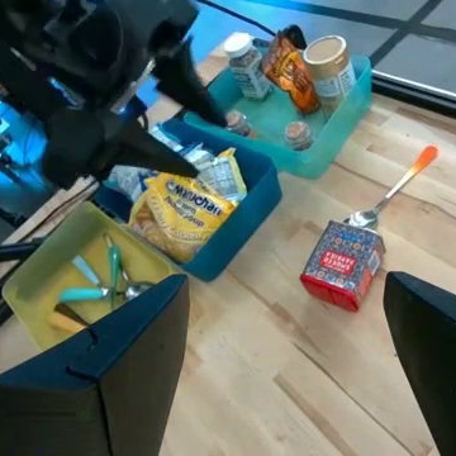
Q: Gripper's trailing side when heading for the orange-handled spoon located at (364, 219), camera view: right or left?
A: Left.
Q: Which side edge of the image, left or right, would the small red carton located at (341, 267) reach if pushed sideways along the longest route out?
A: Left.
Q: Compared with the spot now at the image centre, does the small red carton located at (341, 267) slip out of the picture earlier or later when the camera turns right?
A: Later.
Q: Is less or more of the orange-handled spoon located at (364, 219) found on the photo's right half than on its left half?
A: More.
